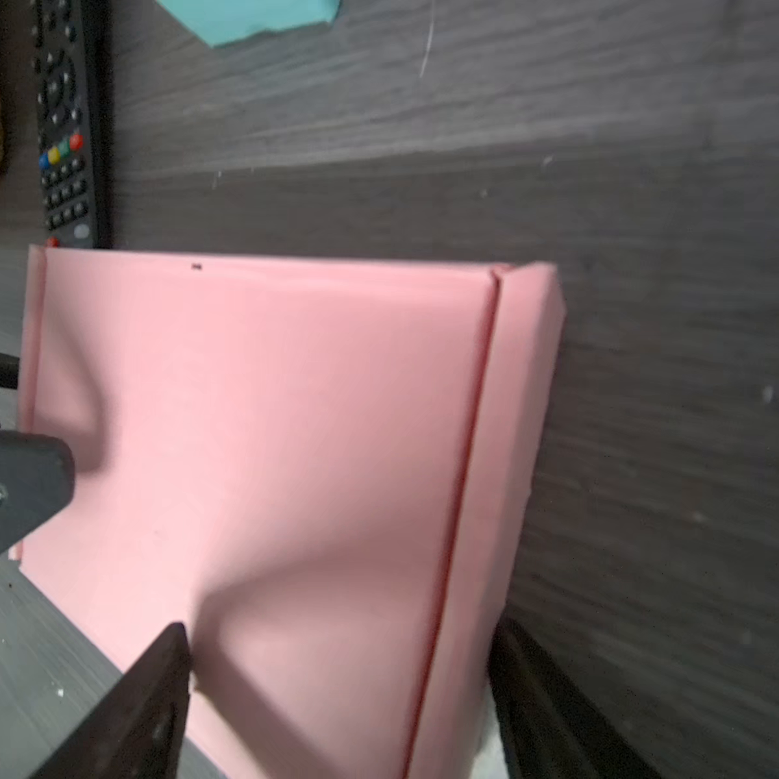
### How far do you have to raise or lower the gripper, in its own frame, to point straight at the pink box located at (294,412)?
Up by 46 millimeters.

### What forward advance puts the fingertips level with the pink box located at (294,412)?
13 millimeters.

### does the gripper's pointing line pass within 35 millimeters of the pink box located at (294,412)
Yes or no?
No.

